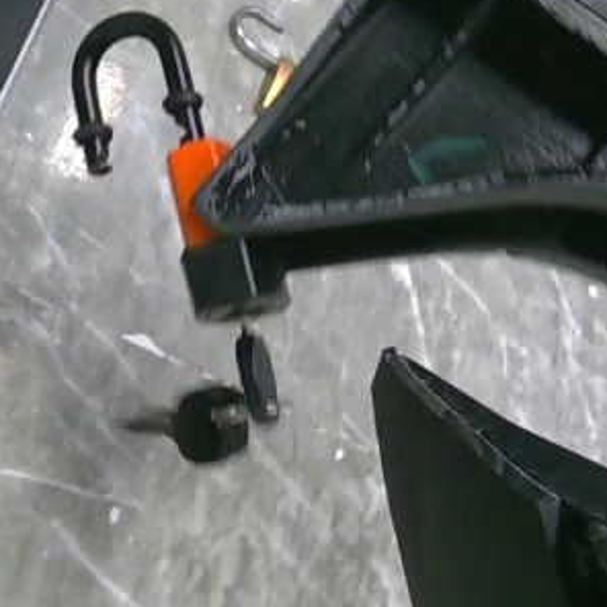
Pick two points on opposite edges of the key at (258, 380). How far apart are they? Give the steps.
True size ≈ 2.4 cm
Edge pixels: (246, 326), (268, 422)
Size in pixels = sqrt((268 - 246)^2 + (422 - 326)^2) = 98 px
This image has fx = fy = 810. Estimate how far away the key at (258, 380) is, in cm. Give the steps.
Depth = focal length * true size / size in pixels = 810 * 2.4 / 98 = 19.8 cm
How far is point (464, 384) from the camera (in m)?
0.52
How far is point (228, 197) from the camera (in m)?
0.19
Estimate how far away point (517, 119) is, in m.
0.17
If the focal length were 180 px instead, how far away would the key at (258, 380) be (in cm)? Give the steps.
Depth = focal length * true size / size in pixels = 180 * 2.4 / 98 = 4.4 cm
